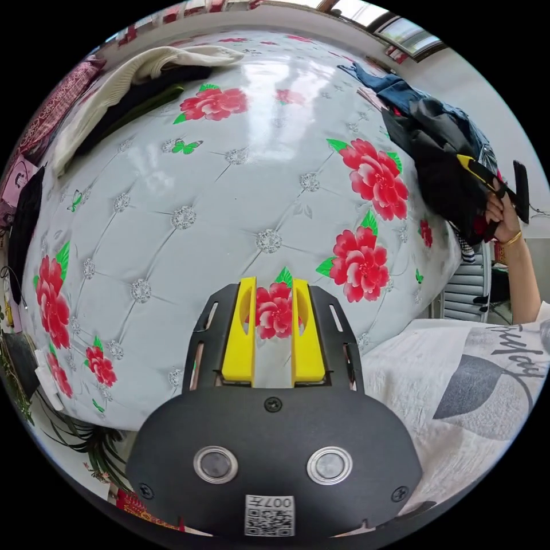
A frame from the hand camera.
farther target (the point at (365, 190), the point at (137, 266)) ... the point at (365, 190)
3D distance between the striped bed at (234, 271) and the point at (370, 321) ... not in this picture
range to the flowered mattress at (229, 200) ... 16.9 centimeters
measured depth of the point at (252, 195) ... 17.4 centimeters
